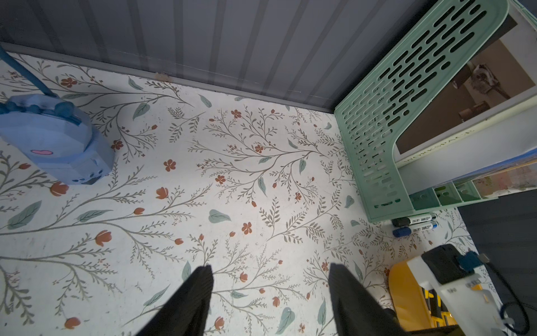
The TCP must translate sideways to align with the mint-green slotted plastic book organiser at pixel (383, 105), by 21.1 cm right.
Taken left-right from the claw, the blue animal-shaped gadget at pixel (45, 126) is located 18.1 cm left.
